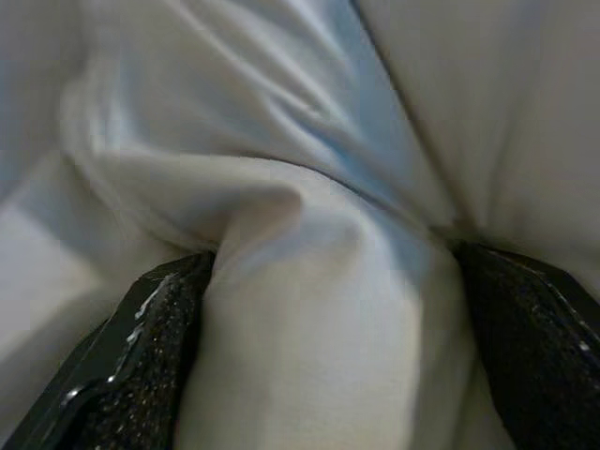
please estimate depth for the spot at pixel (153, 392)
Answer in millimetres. 67 millimeters
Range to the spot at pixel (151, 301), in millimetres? 72 millimeters
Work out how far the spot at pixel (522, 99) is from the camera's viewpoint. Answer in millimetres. 73 millimeters
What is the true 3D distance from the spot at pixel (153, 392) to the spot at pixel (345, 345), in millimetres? 35 millimeters
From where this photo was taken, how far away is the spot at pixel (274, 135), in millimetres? 84 millimeters
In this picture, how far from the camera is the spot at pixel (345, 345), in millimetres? 71 millimeters
